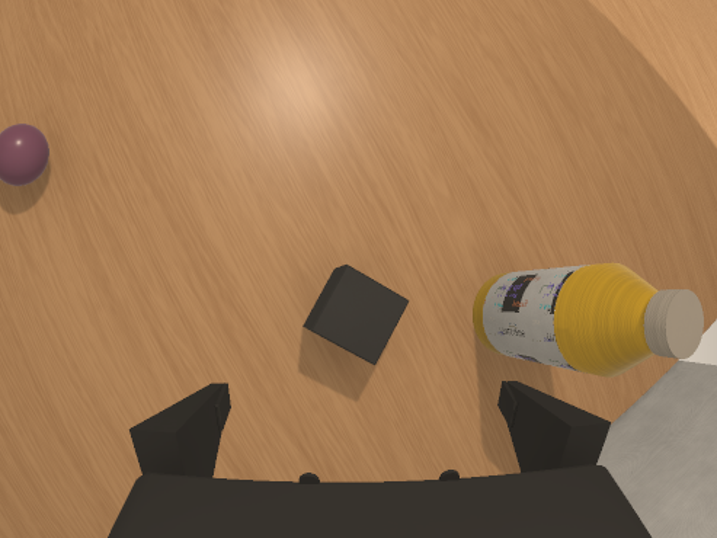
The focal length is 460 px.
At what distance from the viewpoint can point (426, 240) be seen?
1.000 feet

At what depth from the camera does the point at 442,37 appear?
31.9 cm

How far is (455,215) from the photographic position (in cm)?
31.1

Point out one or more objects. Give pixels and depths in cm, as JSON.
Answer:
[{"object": "ball", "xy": [19, 154], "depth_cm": 21.5}, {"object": "block", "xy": [357, 313], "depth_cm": 24.9}, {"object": "bottle", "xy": [586, 319], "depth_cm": 19.8}]

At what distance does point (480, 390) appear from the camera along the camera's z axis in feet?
1.010

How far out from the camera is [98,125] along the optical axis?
26.1 centimetres

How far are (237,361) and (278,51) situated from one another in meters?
0.208

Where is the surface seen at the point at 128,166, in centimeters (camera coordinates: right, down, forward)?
(-14.5, -6.7, 26.4)

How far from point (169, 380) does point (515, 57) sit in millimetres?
349

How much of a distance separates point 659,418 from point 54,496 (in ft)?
3.062

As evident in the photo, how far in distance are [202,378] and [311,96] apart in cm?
19.6

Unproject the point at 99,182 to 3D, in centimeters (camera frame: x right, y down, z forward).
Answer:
(-16.4, -5.7, 25.9)

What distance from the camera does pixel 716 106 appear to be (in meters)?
0.400

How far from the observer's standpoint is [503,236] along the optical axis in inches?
12.54

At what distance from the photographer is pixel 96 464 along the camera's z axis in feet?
0.809
